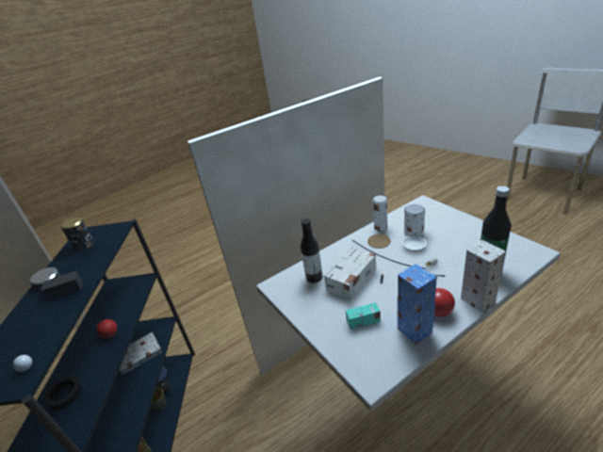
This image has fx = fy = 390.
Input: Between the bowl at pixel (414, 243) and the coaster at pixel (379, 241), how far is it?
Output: 0.12 m
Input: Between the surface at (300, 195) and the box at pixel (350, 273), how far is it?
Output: 0.50 m
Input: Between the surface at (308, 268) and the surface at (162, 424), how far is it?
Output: 1.11 m
